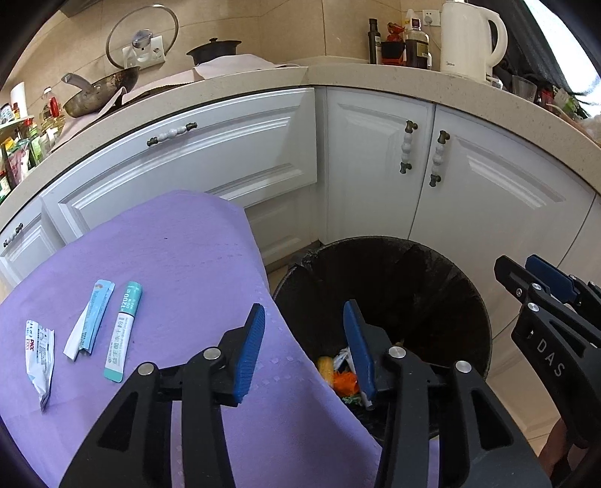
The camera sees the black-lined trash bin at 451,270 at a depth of 272 millimetres.
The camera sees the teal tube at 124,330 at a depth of 135 millimetres.
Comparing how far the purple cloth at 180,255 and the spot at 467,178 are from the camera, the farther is the spot at 467,178.
